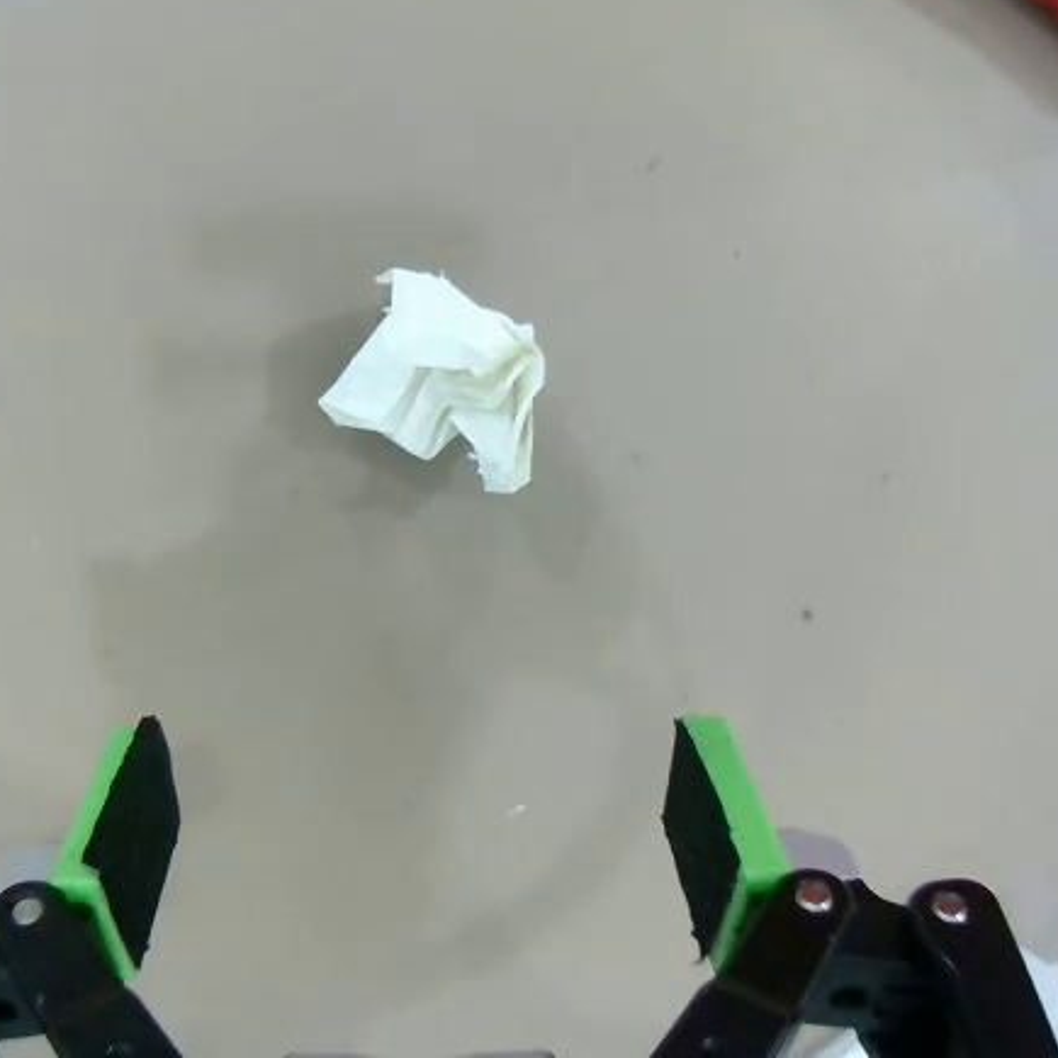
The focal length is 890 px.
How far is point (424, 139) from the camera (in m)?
0.237
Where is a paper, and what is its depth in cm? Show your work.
Position in the image: (448, 366)
Endpoints: (368, 340), (530, 412)
Span in pixels = √((530 - 368)² + (412 - 340)²) = 177 px
Actual span ≈ 4.6 cm
Distance from the camera = focal length × actual span / span in pixels = 890 × 4.6 / 177 = 23.1 cm
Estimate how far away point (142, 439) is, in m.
0.240
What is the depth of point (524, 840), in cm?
27.1
